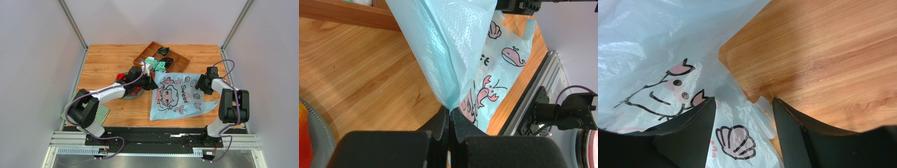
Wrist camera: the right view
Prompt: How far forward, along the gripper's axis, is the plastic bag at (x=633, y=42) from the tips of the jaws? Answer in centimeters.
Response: It's 3.4 centimeters.

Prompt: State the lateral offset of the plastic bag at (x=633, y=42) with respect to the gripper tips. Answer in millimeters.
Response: Looks like 103 millimeters to the left.

